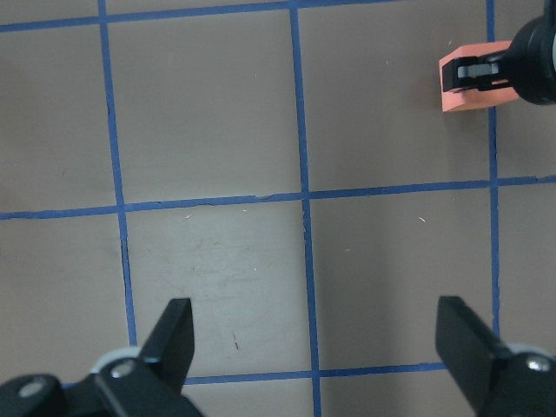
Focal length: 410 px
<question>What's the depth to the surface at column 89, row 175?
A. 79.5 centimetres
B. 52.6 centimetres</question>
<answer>B</answer>
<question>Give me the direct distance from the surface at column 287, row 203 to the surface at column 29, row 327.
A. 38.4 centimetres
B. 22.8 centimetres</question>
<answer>A</answer>
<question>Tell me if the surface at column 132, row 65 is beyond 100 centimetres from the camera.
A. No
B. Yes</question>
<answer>A</answer>
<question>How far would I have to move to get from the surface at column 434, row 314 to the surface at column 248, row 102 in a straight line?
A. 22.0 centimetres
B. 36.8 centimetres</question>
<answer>B</answer>
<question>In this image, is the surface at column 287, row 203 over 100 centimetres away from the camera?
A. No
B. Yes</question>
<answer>A</answer>
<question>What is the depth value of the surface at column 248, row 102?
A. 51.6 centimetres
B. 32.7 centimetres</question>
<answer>A</answer>
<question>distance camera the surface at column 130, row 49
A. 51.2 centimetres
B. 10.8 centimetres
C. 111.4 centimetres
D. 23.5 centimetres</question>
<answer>A</answer>
